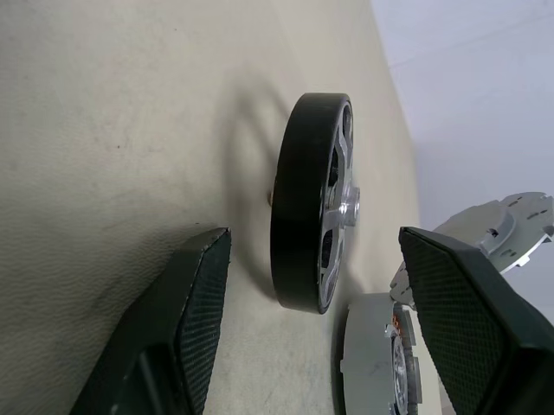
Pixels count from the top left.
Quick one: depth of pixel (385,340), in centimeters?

17.1 cm.

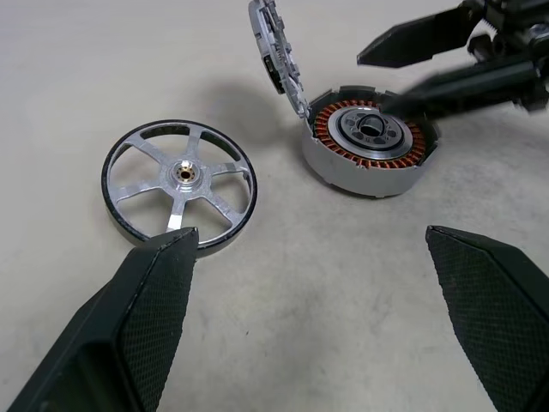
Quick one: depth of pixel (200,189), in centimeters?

17.8 cm.

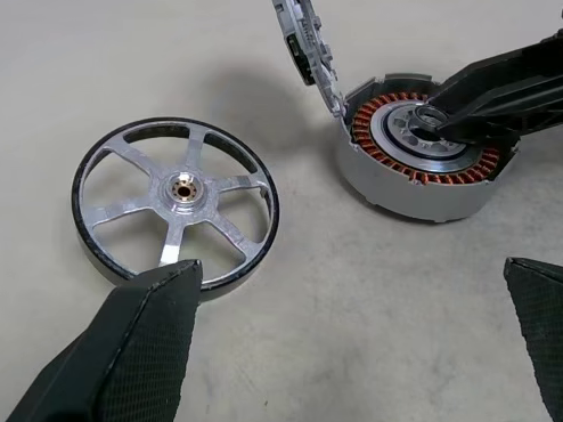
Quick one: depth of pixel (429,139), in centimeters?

21.2 cm.

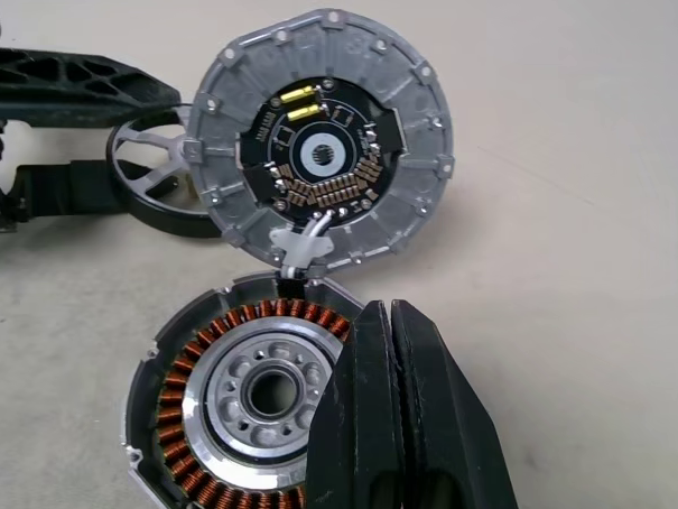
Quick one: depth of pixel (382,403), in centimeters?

6.8 cm.

